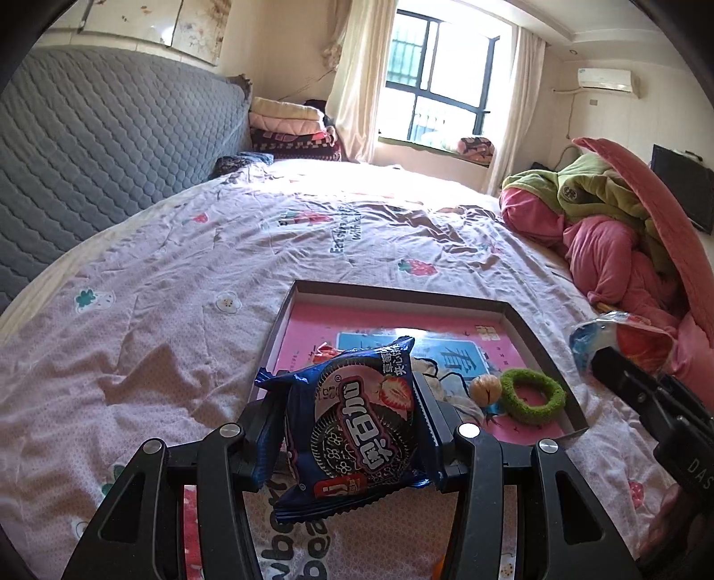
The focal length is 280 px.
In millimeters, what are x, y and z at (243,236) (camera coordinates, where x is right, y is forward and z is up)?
(-200, 467, 127)

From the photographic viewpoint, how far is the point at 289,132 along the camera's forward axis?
4.996 ft

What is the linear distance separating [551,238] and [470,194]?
0.586 m

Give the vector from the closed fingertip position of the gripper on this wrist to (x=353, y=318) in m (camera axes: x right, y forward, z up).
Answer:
(0.001, 0.202, 0.020)

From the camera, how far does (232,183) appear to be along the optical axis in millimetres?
732

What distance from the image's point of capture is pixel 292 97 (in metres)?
2.015

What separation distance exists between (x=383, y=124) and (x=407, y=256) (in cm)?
308.7

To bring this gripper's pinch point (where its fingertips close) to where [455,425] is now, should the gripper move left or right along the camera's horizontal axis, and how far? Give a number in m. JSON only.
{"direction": "right", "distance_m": 0.035}

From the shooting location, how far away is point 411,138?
2966mm

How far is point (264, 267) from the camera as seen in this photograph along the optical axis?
39.2 centimetres

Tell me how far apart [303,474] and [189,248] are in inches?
17.64

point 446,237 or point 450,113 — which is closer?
point 446,237

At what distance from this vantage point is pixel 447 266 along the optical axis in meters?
0.504

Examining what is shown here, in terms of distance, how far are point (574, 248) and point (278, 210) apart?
31.99 inches

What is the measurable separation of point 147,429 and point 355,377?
0.196 meters

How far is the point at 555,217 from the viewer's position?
740mm

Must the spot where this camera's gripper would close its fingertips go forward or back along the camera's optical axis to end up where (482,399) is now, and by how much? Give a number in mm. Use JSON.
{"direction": "forward", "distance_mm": 89}

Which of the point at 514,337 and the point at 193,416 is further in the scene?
the point at 514,337

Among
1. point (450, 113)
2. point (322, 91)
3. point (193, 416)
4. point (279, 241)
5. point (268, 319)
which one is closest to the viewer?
point (193, 416)

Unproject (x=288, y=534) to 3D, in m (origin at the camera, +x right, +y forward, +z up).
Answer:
(-0.041, 0.129, -0.147)

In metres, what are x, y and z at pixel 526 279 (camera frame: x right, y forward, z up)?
(0.378, 0.512, 0.057)

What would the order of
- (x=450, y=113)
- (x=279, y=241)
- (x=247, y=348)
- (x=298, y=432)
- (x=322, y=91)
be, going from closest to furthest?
(x=298, y=432), (x=247, y=348), (x=279, y=241), (x=322, y=91), (x=450, y=113)

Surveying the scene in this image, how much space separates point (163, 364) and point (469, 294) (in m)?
0.443

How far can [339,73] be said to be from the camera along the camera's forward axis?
1.873m

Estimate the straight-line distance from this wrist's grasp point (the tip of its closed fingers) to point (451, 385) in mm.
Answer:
121

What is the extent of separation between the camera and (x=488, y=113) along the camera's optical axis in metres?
2.549

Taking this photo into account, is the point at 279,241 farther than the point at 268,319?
Yes
